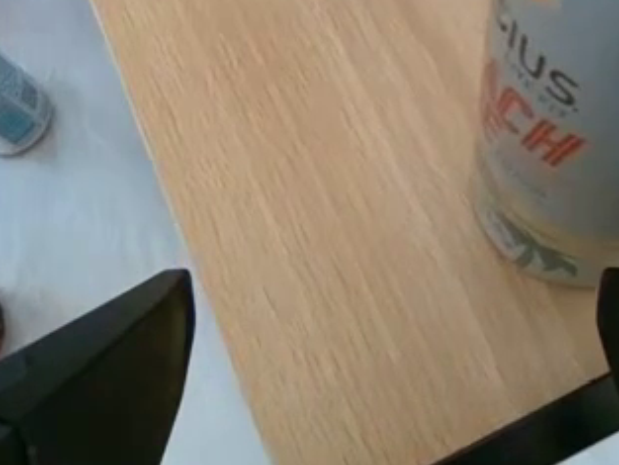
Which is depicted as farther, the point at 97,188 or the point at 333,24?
the point at 97,188

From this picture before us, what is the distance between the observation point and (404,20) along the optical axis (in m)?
0.21

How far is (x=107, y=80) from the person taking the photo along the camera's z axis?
40.2cm

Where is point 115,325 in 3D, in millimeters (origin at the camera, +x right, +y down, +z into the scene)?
(-24, 12, 83)

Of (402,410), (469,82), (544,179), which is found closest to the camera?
(544,179)

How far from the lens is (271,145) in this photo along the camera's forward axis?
20.4 cm

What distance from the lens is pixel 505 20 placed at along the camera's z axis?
102mm

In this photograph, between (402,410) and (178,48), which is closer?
(402,410)

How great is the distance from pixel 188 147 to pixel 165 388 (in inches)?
5.03

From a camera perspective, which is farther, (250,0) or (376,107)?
(250,0)

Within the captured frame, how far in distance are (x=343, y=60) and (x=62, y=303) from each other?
23.5 centimetres

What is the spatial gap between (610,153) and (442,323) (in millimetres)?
86

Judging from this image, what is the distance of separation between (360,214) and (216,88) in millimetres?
67

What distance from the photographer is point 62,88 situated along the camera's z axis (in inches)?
16.04

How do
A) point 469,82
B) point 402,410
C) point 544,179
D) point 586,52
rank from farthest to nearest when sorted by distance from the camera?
1. point 469,82
2. point 402,410
3. point 544,179
4. point 586,52

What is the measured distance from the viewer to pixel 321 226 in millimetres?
193

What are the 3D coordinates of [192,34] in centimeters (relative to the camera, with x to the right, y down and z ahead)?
(-4.0, -6.9, 22.2)

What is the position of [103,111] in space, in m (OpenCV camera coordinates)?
(-0.125, -0.074, 0.396)

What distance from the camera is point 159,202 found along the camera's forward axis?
0.37 meters

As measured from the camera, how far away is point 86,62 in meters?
0.41

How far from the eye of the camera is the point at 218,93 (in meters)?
0.21

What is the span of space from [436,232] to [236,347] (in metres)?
0.07

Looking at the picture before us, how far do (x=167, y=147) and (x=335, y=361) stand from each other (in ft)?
0.29
